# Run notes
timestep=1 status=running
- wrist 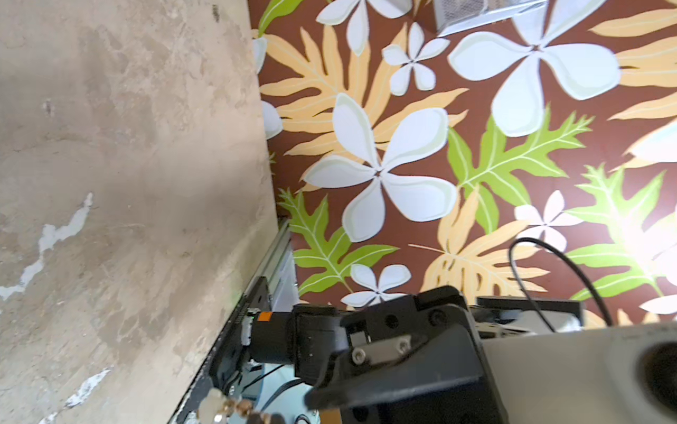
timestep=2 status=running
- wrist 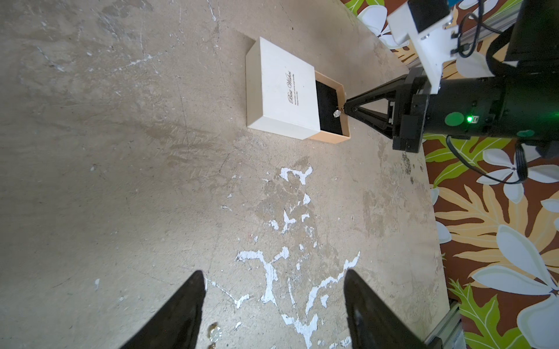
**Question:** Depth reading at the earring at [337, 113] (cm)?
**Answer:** 31.2 cm

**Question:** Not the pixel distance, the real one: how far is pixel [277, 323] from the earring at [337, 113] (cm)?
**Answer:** 27.9 cm

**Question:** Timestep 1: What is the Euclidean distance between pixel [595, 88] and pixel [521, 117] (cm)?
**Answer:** 9.5 cm

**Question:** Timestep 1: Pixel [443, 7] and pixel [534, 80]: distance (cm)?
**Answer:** 17.9 cm

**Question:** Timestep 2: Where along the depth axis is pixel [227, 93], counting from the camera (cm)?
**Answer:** 22.6 cm

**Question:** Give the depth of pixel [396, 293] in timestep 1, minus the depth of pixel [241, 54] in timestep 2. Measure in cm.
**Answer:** 50.4 cm

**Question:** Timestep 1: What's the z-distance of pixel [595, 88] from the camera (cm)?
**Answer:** 61.8 cm

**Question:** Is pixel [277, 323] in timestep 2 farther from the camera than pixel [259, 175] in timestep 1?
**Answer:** no

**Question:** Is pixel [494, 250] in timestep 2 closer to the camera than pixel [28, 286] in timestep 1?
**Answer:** no

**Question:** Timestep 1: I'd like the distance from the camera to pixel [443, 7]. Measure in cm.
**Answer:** 56.3 cm

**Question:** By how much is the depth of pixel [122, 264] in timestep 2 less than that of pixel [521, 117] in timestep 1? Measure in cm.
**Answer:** 48.9 cm

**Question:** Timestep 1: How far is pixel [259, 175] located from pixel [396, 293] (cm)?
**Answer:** 37.2 cm

